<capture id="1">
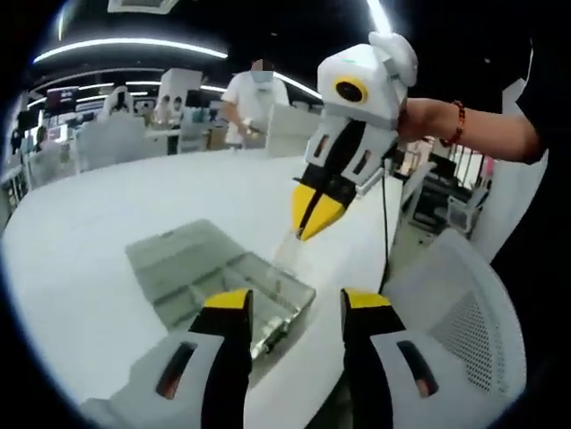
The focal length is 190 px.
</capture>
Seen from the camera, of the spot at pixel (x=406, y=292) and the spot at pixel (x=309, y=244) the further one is the spot at pixel (x=309, y=244).
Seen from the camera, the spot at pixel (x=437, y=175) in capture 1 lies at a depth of 2.3 m.
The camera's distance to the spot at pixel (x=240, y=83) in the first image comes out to 1.2 m.
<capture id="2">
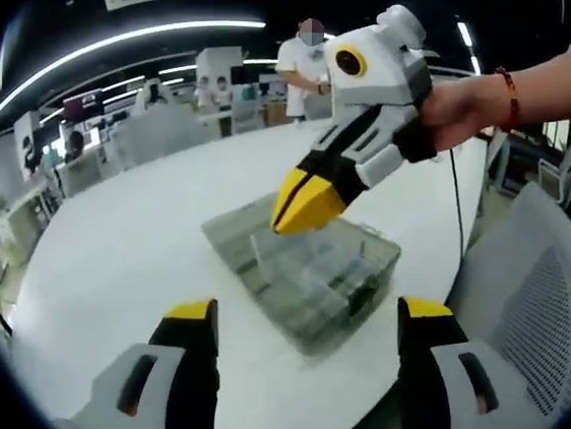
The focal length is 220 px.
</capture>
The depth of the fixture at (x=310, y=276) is 0.2 m.
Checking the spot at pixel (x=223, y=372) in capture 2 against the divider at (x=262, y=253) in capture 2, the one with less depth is the spot at pixel (x=223, y=372) in capture 2.
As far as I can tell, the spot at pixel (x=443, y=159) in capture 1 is 2.2 m from the camera.
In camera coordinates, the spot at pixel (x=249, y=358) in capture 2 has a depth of 0.2 m.
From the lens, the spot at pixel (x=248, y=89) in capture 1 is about 1.3 m away.
